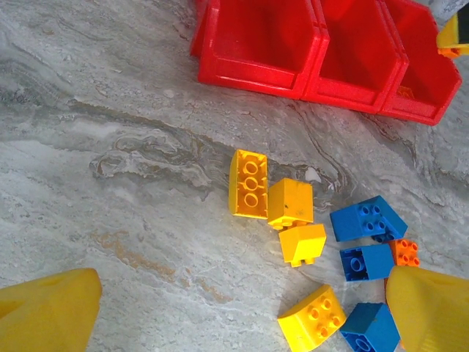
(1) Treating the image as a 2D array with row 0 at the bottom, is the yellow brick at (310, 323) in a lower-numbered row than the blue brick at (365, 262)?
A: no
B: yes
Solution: B: yes
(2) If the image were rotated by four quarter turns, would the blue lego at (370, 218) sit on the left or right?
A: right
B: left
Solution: A: right
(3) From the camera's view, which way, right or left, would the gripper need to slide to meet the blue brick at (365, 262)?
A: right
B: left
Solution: A: right
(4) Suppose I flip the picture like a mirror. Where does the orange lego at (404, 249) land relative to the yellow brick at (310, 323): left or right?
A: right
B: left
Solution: B: left
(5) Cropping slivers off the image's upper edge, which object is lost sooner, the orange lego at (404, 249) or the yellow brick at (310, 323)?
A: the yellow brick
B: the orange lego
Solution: B: the orange lego
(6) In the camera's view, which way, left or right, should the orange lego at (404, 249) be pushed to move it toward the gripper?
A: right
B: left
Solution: B: left
